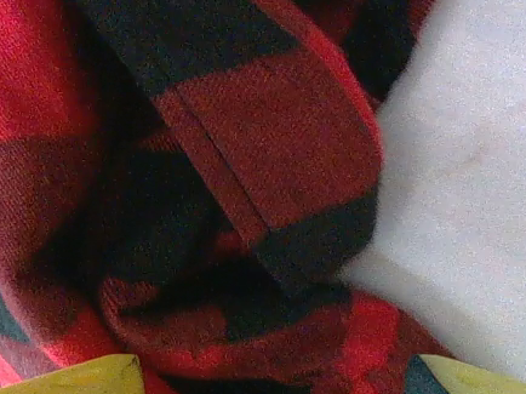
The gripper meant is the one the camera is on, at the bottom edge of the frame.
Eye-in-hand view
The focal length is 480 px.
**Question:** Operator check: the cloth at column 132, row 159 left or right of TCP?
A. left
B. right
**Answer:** A.

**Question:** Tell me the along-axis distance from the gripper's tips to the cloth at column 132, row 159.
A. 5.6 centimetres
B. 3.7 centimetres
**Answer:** B.

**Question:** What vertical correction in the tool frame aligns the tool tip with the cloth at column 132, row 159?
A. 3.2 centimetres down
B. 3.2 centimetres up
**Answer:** B.

